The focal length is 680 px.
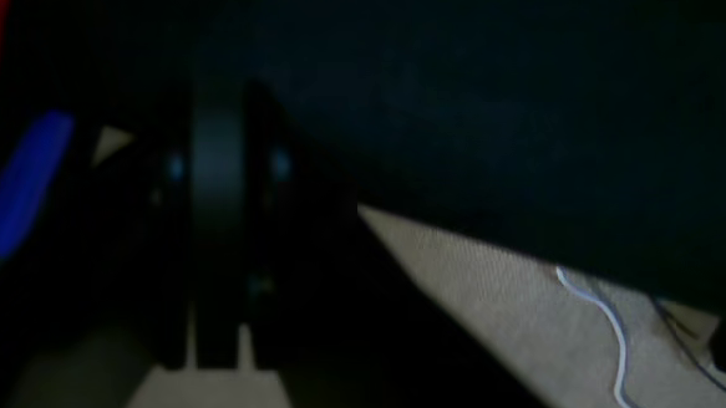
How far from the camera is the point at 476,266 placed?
0.96m

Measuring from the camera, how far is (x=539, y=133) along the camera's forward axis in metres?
0.15

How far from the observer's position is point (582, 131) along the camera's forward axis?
0.15 metres

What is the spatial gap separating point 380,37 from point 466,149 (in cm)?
3.2

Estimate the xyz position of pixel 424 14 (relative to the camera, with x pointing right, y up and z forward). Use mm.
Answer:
(12, 40, 148)

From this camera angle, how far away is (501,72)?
0.15 meters

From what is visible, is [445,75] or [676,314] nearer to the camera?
[445,75]

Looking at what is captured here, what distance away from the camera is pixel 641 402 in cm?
98.7

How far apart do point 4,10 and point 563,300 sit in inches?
34.09

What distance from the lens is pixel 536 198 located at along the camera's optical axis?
16.2 cm

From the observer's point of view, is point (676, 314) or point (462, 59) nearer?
point (462, 59)

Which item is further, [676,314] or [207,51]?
[676,314]

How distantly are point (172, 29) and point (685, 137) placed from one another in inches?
4.52

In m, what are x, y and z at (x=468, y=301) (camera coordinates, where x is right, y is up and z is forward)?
(0.136, -0.132, 0.992)

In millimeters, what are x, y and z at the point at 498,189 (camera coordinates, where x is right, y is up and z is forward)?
(29, 4, 163)

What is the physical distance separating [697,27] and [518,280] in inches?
32.89

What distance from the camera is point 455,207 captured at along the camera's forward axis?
0.17 metres

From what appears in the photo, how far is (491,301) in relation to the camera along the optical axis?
98.1 cm

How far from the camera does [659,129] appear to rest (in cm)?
14.8

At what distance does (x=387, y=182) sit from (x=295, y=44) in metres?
0.04

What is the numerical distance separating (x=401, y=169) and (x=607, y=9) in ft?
0.18
